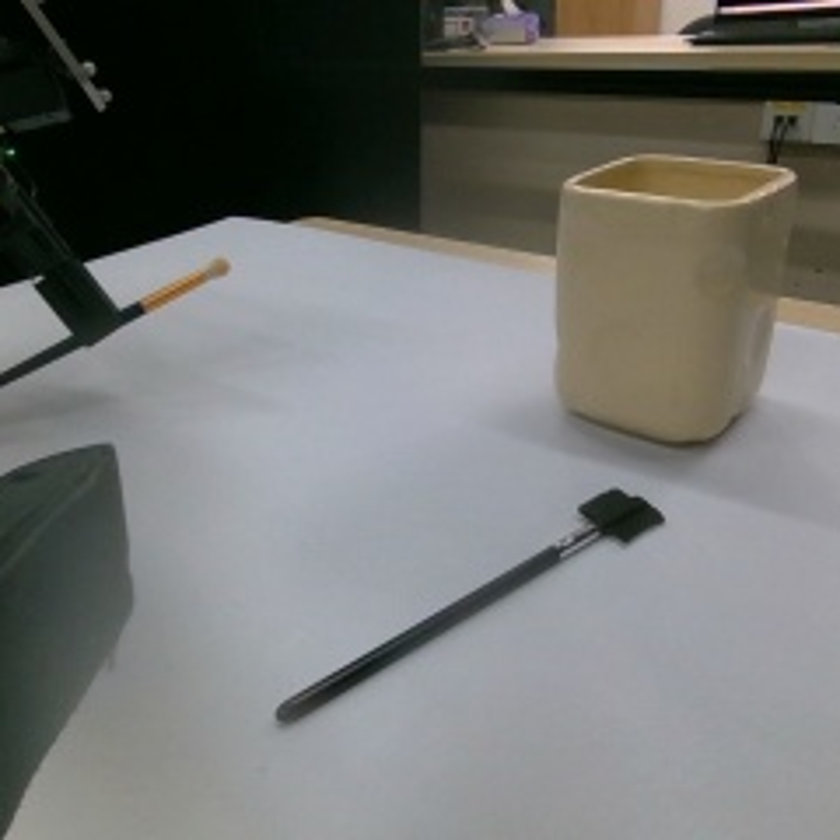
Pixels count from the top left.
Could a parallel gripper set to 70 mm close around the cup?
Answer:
no
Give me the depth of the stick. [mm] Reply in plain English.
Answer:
The camera is 259 mm from the stick.
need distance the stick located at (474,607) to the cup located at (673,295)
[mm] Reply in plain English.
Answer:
It's about 147 mm.
